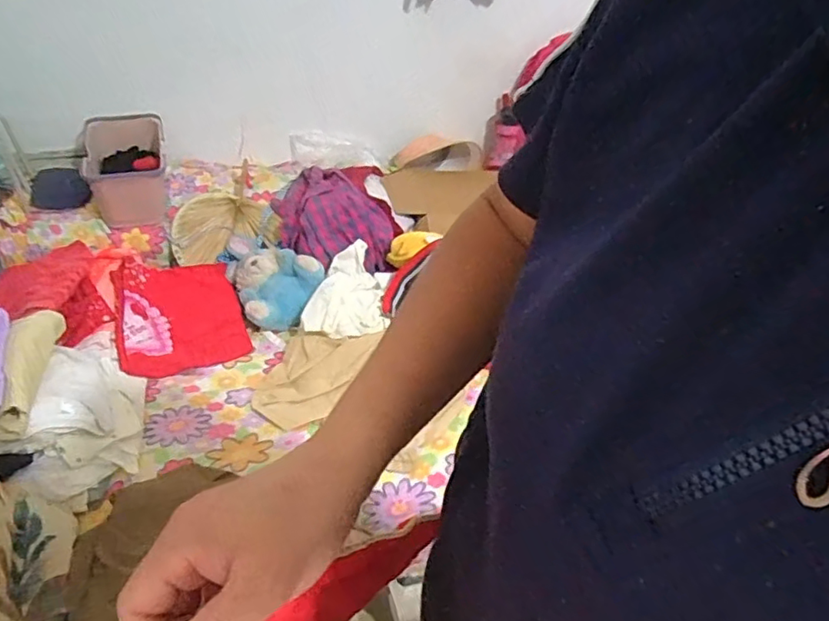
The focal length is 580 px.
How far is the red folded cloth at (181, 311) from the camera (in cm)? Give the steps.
Opposite edges: (115, 323), (247, 324)
True size ~ 29.9 cm
Size in pixels = sqrt((247 - 115)**2 + (324 - 323)**2) = 132 px
Distance from the camera = focal length * true size / size in pixels = 580 * 29.9 / 132 = 131.4 cm
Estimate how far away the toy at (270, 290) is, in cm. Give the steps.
Opposite edges: (226, 276), (325, 276)
True size ~ 23.7 cm
Size in pixels = 325 - 226 = 99 px
Distance from the camera = focal length * true size / size in pixels = 580 * 23.7 / 99 = 138.8 cm
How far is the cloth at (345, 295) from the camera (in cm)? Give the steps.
Opposite edges: (356, 239), (356, 337)
True size ~ 21.6 cm
Size in pixels = 337 - 239 = 98 px
Distance from the camera = focal length * true size / size in pixels = 580 * 21.6 / 98 = 127.8 cm
